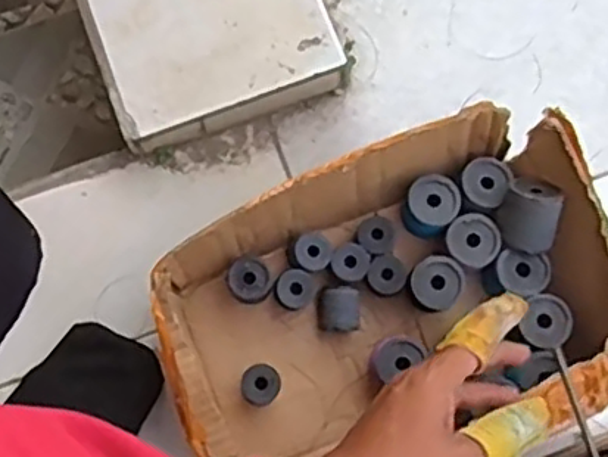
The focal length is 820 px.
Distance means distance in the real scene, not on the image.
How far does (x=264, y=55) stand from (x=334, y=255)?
190 millimetres

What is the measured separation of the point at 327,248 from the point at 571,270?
20.0 cm

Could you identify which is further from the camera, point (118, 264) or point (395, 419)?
point (118, 264)

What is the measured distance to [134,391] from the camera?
0.700m

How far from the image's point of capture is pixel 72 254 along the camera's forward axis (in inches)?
28.98

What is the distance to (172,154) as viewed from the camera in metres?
0.760

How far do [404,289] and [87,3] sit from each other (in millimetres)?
378

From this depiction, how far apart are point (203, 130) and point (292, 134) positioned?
0.082 m

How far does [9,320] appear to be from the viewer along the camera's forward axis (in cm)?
45.3

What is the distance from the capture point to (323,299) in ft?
2.345

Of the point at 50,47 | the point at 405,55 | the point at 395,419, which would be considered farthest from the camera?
the point at 50,47

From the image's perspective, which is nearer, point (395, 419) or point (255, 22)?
point (395, 419)

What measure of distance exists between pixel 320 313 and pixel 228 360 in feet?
0.296

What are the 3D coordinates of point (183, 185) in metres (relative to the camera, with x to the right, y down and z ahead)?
(-0.112, -0.040, 0.759)

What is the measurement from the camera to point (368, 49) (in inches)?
31.16

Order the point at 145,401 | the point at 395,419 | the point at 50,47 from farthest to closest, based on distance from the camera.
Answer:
1. the point at 50,47
2. the point at 145,401
3. the point at 395,419

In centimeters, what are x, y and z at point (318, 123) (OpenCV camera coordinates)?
(1.4, -9.9, 77.3)

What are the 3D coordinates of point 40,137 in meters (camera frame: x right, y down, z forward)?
(-0.302, -0.104, 0.934)

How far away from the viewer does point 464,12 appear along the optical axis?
2.641 ft

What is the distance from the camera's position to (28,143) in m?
0.933

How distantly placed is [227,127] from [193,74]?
0.216 feet

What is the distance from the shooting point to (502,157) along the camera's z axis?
72.1 cm
